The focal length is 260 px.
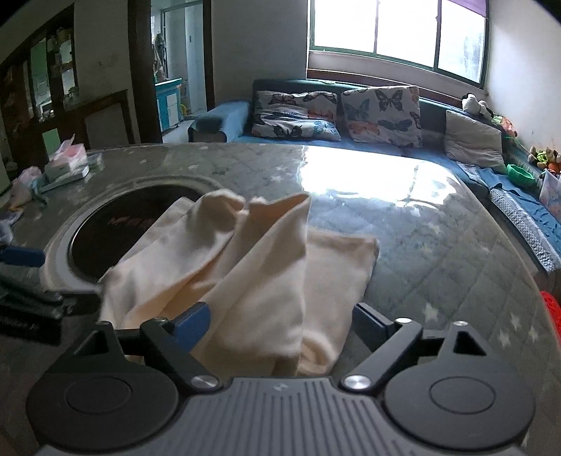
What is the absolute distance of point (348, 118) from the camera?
67.17 inches

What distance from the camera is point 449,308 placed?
226 millimetres

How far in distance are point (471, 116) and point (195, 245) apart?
2.37 m

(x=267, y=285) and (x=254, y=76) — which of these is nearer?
(x=267, y=285)

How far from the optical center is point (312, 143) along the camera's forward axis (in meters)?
1.53

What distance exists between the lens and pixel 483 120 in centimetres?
153.4

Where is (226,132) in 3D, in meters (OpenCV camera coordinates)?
(-0.305, -0.622, 1.332)

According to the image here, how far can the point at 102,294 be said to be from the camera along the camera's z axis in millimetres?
210

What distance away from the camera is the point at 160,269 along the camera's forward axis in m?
0.26

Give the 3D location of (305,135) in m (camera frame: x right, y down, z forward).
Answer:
(0.156, -0.705, 1.580)

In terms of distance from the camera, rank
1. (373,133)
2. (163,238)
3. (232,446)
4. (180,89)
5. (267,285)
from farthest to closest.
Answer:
(180,89)
(373,133)
(163,238)
(267,285)
(232,446)

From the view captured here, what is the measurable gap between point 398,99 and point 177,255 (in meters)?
1.93

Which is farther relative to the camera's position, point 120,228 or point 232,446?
point 120,228

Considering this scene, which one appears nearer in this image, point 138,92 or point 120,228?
point 120,228

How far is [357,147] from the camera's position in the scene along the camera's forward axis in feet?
5.10

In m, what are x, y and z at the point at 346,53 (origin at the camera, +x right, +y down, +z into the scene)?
(0.647, -1.903, 2.028)

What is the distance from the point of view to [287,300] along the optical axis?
0.20 m

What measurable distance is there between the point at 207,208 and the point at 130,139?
2.58 metres

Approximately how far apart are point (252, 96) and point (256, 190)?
1.77 metres

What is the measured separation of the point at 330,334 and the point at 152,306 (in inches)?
5.65

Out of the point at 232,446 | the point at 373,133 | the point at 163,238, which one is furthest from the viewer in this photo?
the point at 373,133

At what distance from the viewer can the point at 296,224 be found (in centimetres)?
24.4

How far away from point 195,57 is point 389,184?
4.53m
